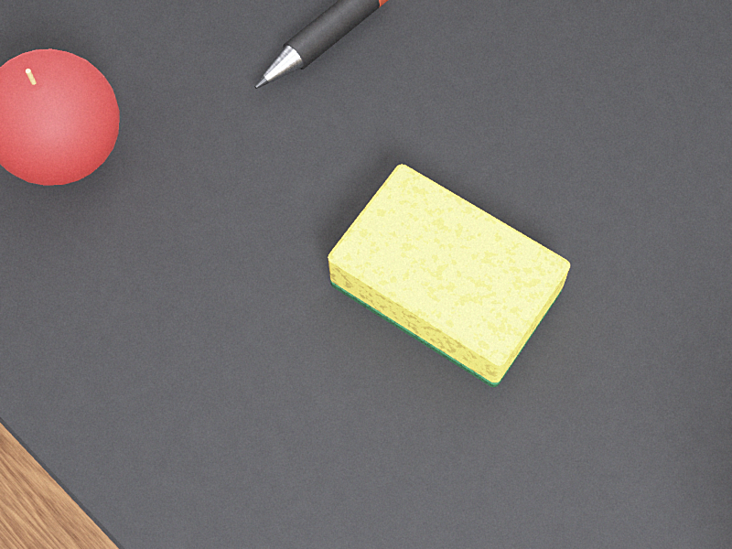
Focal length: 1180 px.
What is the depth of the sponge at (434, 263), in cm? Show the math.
True size ≈ 10.3 cm
Edge pixels: (359, 216), (536, 328)
Apparent size = sqrt((536 - 359)^2 + (328 - 216)^2) = 209 px
Distance from the camera = focal length * true size / apparent size = 1180 * 10.3 / 209 = 58.2 cm
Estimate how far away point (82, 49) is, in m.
0.670
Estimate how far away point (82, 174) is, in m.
0.609
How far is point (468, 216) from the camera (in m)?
0.584
